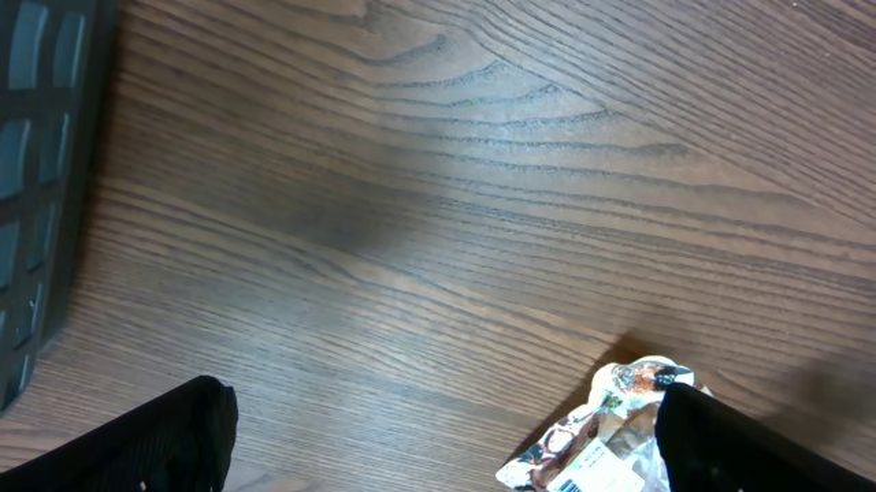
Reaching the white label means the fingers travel 0.097 m right, 0.175 m down and 0.115 m forward.
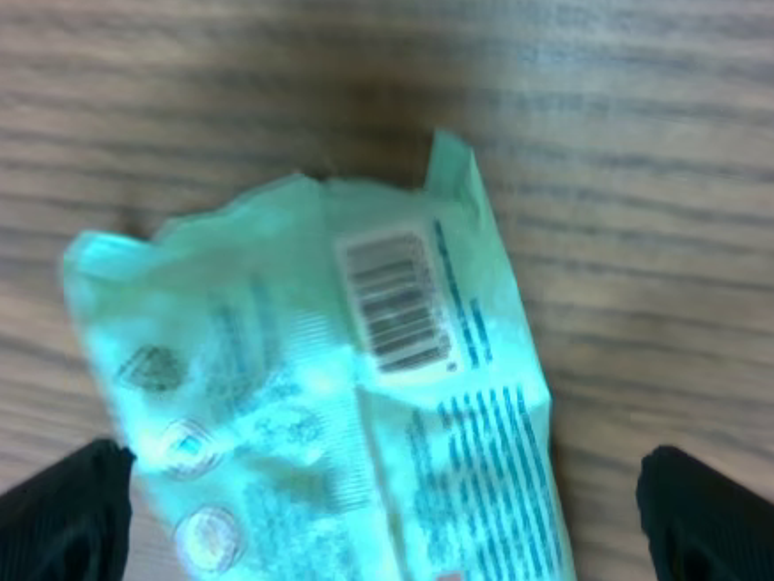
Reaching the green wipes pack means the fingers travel 0.016 m left, 0.016 m up and 0.014 m forward.
